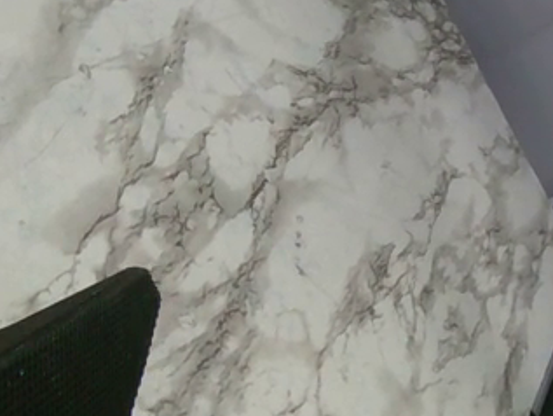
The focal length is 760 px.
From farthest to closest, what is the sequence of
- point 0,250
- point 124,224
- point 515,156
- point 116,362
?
point 515,156 > point 124,224 > point 0,250 > point 116,362

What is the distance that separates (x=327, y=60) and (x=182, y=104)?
0.163 m

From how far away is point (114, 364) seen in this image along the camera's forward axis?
137mm

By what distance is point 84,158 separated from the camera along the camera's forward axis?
41.1 centimetres

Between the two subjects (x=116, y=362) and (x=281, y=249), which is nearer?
(x=116, y=362)

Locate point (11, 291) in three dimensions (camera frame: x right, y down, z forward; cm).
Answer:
(-11.7, 3.7, 36.4)

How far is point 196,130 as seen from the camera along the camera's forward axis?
47.3cm

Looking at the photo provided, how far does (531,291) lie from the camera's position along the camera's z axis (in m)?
0.714

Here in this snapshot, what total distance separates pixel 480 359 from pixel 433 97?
244mm

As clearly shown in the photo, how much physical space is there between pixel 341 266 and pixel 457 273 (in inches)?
5.93

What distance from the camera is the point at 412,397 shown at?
538mm

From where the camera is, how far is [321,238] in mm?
523

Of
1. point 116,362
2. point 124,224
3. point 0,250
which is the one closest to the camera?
point 116,362

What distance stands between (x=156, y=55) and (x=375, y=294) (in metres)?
0.224

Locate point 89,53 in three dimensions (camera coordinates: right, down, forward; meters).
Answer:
(-0.100, -0.085, 0.434)

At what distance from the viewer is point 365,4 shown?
658 mm

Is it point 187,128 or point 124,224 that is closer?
point 124,224

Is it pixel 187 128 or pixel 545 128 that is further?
pixel 545 128

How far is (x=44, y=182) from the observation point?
0.392 m

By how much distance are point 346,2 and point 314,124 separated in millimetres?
144

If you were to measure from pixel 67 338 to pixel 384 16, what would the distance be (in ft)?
1.980

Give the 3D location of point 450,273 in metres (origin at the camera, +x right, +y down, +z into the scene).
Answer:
(0.147, 0.055, 0.622)

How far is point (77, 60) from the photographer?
0.429 meters
